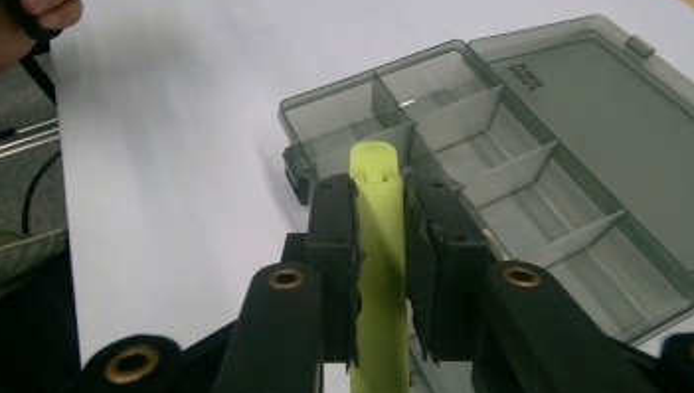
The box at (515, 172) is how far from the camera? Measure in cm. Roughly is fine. 24 centimetres
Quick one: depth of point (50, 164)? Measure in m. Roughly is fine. 1.11 metres
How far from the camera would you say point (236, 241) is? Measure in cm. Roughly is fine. 26 centimetres
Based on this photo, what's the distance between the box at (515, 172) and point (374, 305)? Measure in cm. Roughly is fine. 18 centimetres
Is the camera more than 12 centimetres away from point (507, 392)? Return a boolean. False
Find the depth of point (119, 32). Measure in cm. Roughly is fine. 36 centimetres
